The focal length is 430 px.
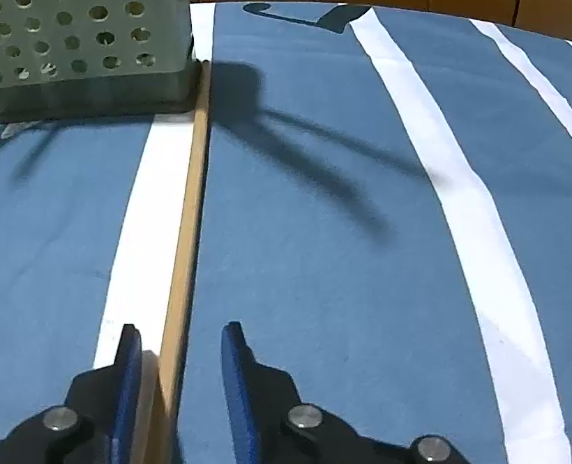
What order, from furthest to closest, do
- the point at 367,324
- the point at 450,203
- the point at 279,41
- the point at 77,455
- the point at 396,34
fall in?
the point at 396,34, the point at 279,41, the point at 450,203, the point at 367,324, the point at 77,455

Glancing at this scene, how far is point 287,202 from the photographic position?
0.576 feet

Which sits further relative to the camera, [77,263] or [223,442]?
[77,263]

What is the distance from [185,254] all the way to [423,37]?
26.1 centimetres

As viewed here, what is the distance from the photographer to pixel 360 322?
0.464 ft

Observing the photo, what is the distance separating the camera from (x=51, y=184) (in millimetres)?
176

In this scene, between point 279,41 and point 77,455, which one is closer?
point 77,455

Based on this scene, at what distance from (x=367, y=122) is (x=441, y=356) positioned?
0.419 ft

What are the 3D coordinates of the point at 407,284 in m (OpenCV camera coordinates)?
(0.045, 0.019, 0.153)

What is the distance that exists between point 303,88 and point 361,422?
0.590 feet

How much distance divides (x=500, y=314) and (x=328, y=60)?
18.6 centimetres

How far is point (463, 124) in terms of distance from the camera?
0.225 meters

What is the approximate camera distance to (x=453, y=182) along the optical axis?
19.1 centimetres

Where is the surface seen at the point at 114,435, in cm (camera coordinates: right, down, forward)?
(-3.1, 3.9, 7.0)

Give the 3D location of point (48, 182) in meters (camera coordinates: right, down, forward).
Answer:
(-0.109, -0.024, 0.176)

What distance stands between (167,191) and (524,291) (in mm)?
155

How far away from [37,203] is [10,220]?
15 mm

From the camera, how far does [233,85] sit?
0.768ft

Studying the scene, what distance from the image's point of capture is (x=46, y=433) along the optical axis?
0.063 meters

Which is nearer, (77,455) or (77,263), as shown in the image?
(77,455)

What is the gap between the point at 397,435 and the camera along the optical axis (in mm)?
117

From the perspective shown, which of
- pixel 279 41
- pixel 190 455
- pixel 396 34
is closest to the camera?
pixel 190 455

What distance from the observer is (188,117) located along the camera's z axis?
0.212 metres
